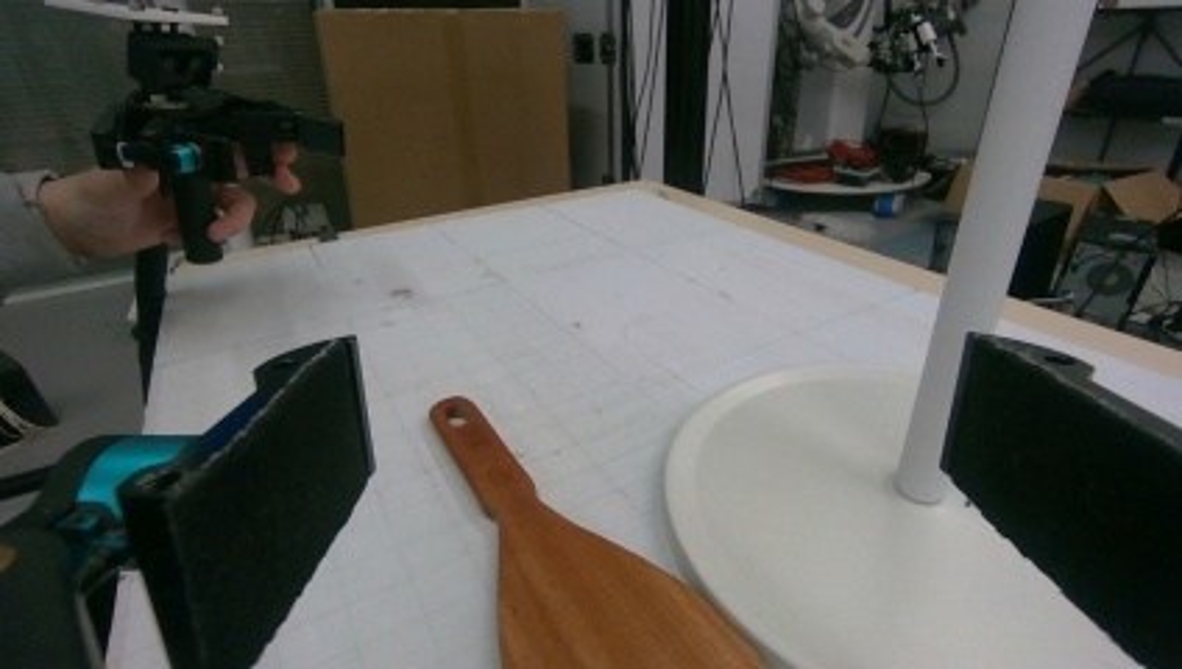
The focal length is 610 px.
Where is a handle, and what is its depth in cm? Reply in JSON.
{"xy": [497, 480], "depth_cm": 26.7}
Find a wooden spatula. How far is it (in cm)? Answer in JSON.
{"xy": [592, 609], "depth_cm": 20.8}
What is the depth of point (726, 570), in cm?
21.4
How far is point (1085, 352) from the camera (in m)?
0.361
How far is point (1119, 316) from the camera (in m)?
1.405
